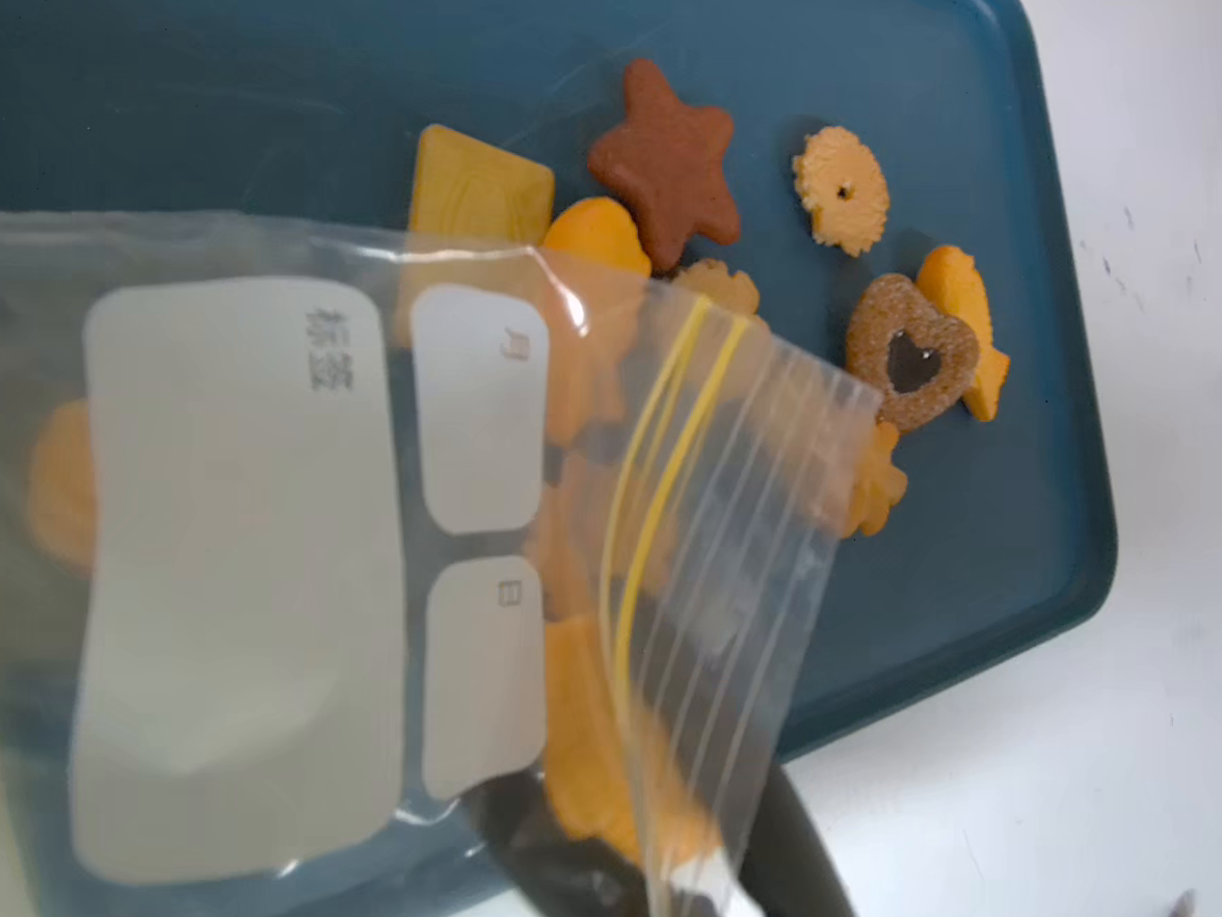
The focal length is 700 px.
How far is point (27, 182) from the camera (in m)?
0.142
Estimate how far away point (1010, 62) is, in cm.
30.8
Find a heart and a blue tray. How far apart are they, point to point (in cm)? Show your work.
Heart: at (909, 349), depth ≈ 23.8 cm
Blue tray: at (78, 59), depth ≈ 14.8 cm
Difference in the image plane ≈ 21.1 cm
Depth difference = 23.8 − 14.8 = 9.0 cm
Distance = √(difference in the image plane² + depth difference²) = √(21.1² + 9.0²) = 22.9 cm
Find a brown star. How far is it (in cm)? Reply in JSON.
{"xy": [660, 159], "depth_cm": 19.4}
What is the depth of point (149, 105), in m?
0.153
